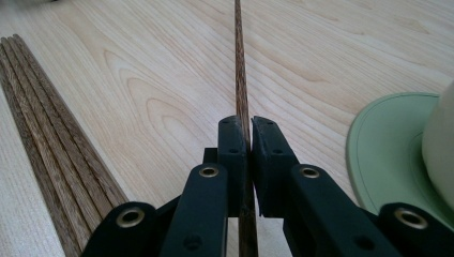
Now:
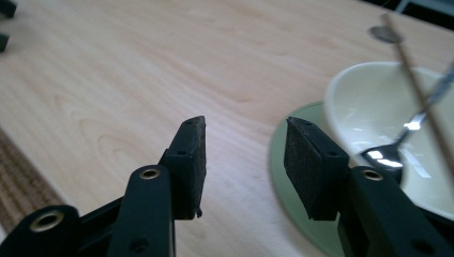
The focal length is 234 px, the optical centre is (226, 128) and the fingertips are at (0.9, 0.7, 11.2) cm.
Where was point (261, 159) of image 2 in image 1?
[337, 150]
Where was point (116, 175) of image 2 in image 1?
[163, 144]
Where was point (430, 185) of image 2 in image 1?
out of view
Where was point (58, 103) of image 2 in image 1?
[106, 58]
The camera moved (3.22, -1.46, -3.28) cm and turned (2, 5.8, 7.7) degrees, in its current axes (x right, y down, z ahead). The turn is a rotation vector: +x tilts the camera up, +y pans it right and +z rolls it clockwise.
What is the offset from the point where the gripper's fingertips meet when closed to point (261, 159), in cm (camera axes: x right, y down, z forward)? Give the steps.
Same point in image 1: (337, 150)
Lens distortion: small
Without the rotation = (337, 150) rotated by (-2, -5.8, -7.7) degrees = (312, 144)
Shift in x = 312 - 261 = 51 px
Pixels from centre = 312 - 226 = 86 px
Depth = (focal length × move right - pixels from centre × move ahead) / shift = (234 × 3.22 - 86 × (-3.28)) / 51 = (753.48 - (-282.08)) / 51 = 1035.56 / 51 = 20.3 cm
Right of the camera = (x - centre x) × depth / focal length = (261 - 226) × 20.3 / 234 = 3.0 cm
Down from the camera = (y - centre y) × depth / focal length = (159 - 128) × 20.3 / 234 = 2.7 cm
From the fingertips = (right, down, depth) - fingertips = (3.0, 2.7, 20.3) - (0.9, 0.7, 11.2) = (2.1, 2.0, 9.1) cm
Would closing now pinch that exact spot? no
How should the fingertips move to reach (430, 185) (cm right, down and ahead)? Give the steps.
Same point in image 1: out of view, so can't triangulate
Estimated depth ≈ 17.2 cm
Right of the camera ≈ 15.2 cm
Down from the camera ≈ 4.3 cm
From the fingertips = (right, down, depth) - fingertips = (15.2, 4.3, 17.2) - (0.9, 0.7, 11.2) = (14.3, 3.6, 6.0) cm
Would closing now pinch that exact spot? no
